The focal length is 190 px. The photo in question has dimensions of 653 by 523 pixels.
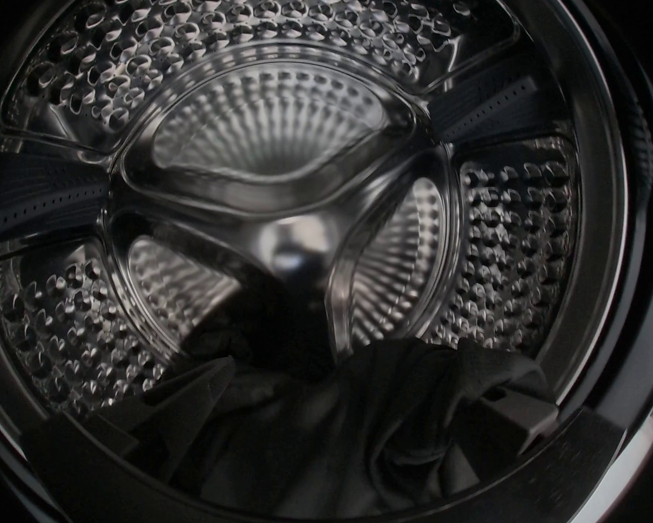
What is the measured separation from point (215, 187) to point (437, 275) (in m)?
0.319

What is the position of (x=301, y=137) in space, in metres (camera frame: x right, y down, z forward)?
(-0.027, -0.136, 0.184)

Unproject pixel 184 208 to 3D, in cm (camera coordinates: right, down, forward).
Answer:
(-14.7, -5.6, 16.3)

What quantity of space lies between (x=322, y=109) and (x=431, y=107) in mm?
139

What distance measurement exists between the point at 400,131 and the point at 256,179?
0.192m

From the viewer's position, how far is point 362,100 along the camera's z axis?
0.660 ft

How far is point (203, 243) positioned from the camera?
0.173 meters

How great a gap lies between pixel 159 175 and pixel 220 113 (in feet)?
0.329

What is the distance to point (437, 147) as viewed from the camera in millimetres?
227

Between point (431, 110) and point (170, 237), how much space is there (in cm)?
34.9

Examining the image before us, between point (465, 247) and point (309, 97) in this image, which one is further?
point (465, 247)

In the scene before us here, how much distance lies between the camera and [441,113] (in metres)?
0.169

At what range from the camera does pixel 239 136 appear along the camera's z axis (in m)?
0.174

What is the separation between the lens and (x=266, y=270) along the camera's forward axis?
0.184 metres

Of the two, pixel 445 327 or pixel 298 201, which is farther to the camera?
pixel 445 327

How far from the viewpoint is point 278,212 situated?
0.581 feet

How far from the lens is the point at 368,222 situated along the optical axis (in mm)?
202

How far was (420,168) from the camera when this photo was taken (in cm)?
23.0

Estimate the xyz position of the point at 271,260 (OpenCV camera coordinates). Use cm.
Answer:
(-5.4, -0.1, 18.3)

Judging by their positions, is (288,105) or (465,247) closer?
(288,105)

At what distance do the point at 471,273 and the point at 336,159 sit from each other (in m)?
0.248
